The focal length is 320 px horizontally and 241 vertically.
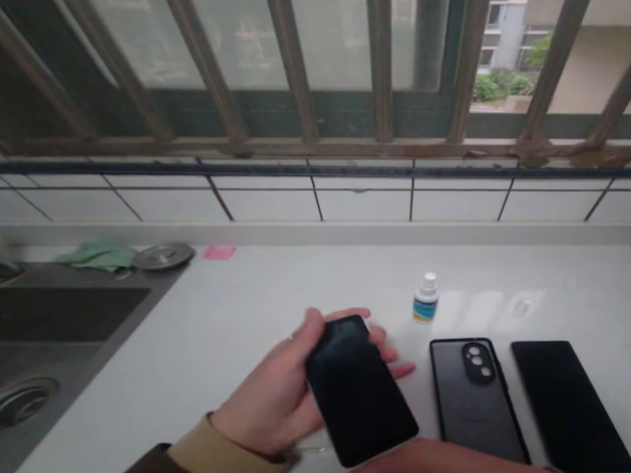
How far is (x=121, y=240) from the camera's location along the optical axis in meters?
0.623

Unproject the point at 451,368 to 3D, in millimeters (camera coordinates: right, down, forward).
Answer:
(152, 202, 328)

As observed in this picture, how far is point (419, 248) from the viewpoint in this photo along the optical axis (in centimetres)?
51.3

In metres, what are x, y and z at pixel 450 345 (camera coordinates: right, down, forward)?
(0.161, 0.178, 0.352)

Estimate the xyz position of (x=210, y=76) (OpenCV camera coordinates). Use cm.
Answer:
(-11.4, -24.7, 44.2)

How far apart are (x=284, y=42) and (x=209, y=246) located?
0.404m

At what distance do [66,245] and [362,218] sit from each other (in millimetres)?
470

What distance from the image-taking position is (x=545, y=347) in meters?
0.319

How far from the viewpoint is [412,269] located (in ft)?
1.663

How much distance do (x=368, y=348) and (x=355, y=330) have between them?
24 mm

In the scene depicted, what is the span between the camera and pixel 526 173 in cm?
41.7

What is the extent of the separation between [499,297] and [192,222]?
20.48 inches

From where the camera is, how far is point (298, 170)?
493 millimetres

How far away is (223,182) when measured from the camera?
0.538 meters

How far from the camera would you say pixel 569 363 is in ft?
0.970

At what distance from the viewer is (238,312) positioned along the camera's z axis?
0.601 meters
